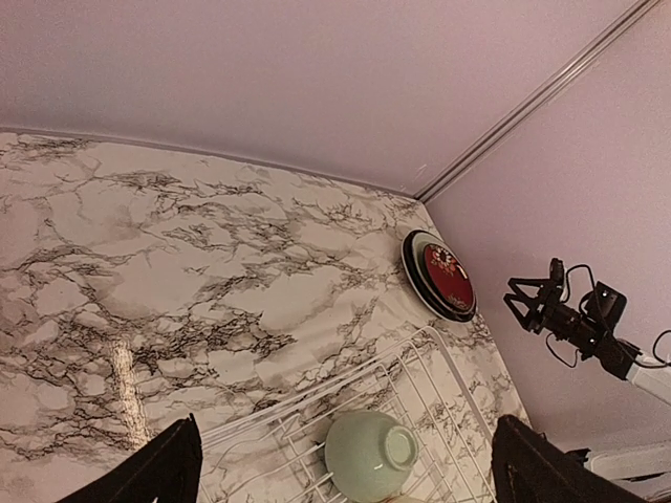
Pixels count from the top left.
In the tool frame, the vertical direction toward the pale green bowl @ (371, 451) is down.
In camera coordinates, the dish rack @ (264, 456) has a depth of 33.3 cm.
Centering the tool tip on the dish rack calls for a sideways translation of 8.4 cm to the left.
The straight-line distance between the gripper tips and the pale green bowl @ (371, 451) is 28.3 cm.
